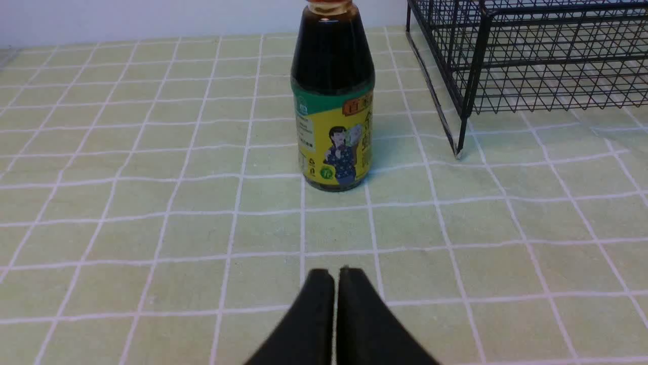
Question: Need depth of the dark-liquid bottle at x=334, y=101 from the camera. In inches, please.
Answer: Approx. 11 inches.

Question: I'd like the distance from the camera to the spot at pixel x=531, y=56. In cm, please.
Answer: Approx. 46 centimeters.

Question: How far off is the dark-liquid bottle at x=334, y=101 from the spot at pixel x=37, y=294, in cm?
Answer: Approx. 22 centimeters.

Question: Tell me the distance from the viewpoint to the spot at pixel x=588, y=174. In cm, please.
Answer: Approx. 35 centimeters.

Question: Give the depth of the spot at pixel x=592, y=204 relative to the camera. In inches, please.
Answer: Approx. 13 inches.

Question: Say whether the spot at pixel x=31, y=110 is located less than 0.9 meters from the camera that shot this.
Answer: Yes.

